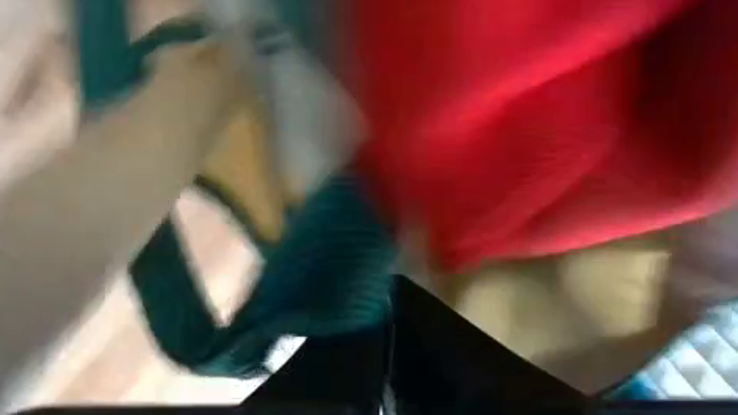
Give the depth of pixel x=378, y=367 relative to the camera.

6.9cm

Compare the depth of pixel x=54, y=60 and pixel x=107, y=346. Which is farther?

pixel x=107, y=346

Which sits closer to the camera, pixel x=44, y=389 or pixel x=342, y=323, in this frame?

pixel x=342, y=323

In this picture, how far from the camera is pixel x=154, y=367?

18.5cm

i need the depth for pixel x=55, y=403

16.9cm

